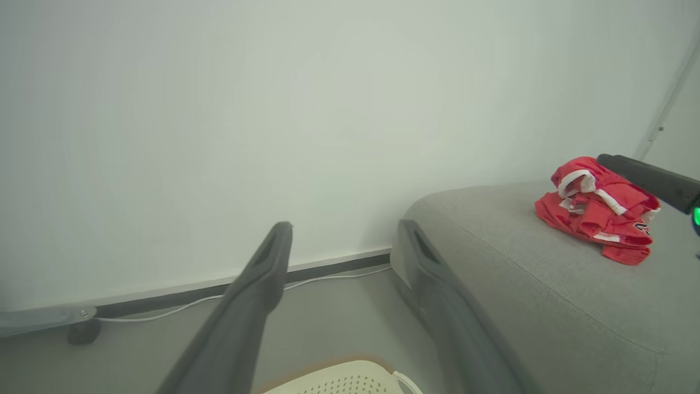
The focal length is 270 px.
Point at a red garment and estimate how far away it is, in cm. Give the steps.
Location: (599, 208)
Opposite edges: (585, 240), (623, 178)
Apparent span = sqrt((623 - 585)**2 + (240 - 178)**2) = 73 px
Actual span ~ 13.3 cm
Depth = focal length * actual span / apparent span = 270 * 13.3 / 73 = 49.2 cm
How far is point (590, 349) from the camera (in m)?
0.364
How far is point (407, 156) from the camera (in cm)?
78.9
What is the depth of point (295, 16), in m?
0.503
